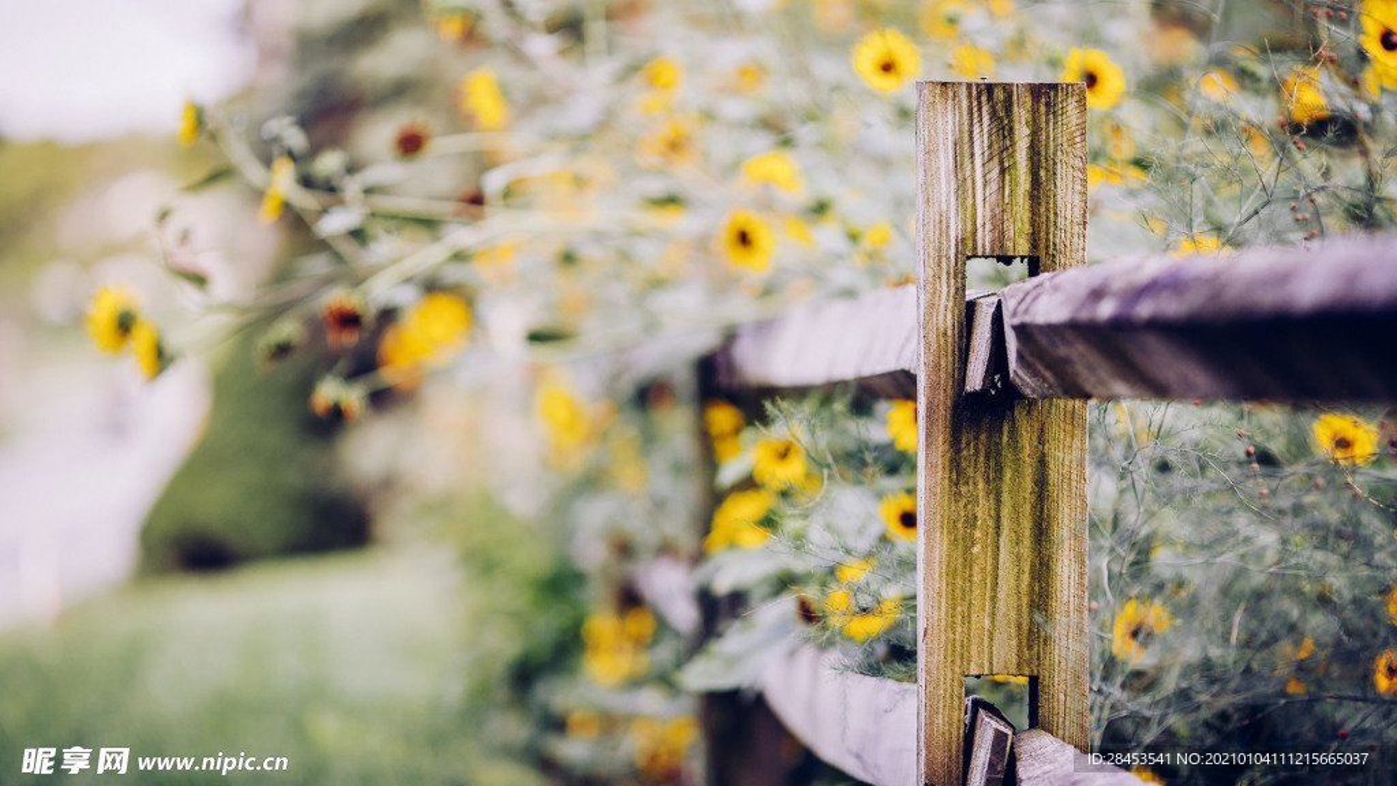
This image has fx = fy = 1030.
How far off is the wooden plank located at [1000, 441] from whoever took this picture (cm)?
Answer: 82 centimeters.
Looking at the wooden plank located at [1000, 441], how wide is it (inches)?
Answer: 5 inches.
